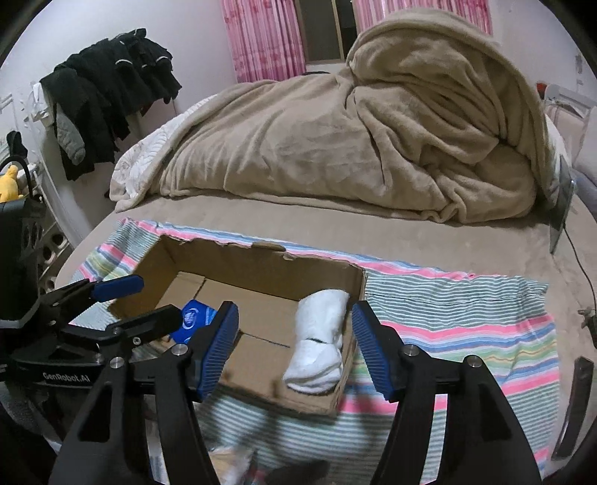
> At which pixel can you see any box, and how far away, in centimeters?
(261, 261), 22.6cm
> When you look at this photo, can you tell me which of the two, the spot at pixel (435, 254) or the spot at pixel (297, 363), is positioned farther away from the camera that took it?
The spot at pixel (435, 254)
